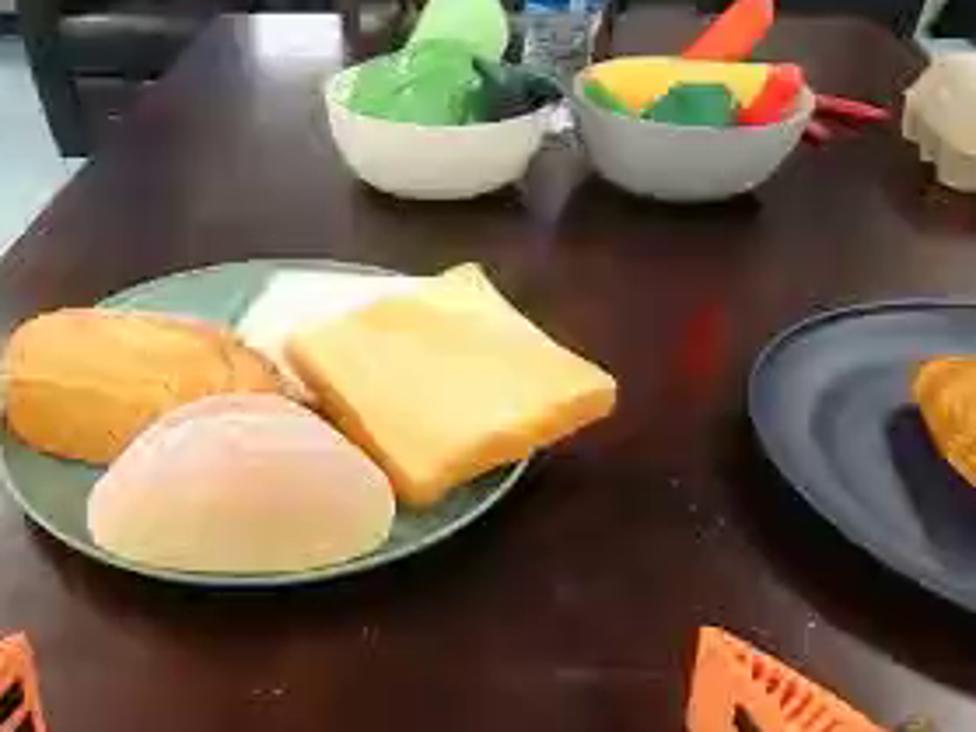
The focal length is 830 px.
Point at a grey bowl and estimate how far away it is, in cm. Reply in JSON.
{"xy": [683, 162], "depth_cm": 56.1}
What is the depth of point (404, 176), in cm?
58.0
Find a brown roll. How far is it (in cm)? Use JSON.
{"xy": [131, 373], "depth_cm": 34.8}
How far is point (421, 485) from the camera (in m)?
0.336
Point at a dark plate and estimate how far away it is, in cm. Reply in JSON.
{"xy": [823, 460], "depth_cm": 37.6}
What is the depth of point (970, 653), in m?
0.302
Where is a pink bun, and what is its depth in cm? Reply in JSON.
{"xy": [239, 485], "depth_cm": 28.9}
